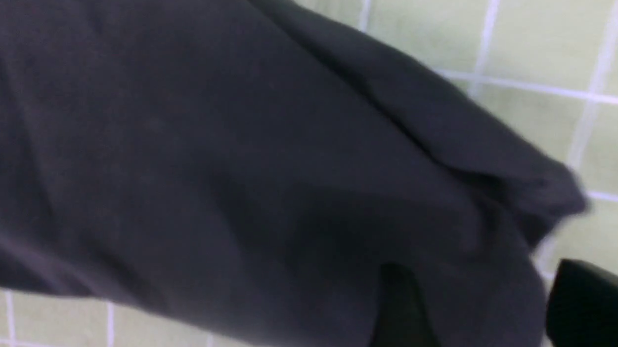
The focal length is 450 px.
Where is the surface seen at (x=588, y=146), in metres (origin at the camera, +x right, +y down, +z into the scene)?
(0.110, -0.010, 0.175)

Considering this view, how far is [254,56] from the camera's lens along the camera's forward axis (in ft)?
0.566

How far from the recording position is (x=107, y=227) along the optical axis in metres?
0.187

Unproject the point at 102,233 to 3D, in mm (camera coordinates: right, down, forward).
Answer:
(-85, 25, 188)

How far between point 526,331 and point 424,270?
0.170ft

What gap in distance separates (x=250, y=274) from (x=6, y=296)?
0.399 feet

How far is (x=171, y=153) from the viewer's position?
182mm

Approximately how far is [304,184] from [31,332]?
0.506 feet

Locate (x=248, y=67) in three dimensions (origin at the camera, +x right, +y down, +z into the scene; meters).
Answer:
(-0.023, -0.041, 0.174)

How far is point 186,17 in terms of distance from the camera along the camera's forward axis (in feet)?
0.562

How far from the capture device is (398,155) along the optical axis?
177 mm

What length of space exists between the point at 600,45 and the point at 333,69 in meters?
0.099

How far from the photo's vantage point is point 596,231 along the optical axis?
0.183 m

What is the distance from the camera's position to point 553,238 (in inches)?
7.33

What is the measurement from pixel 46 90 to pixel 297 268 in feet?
0.400

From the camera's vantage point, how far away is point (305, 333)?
7.55 inches

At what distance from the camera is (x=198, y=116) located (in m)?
0.179

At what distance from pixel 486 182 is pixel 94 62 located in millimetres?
160
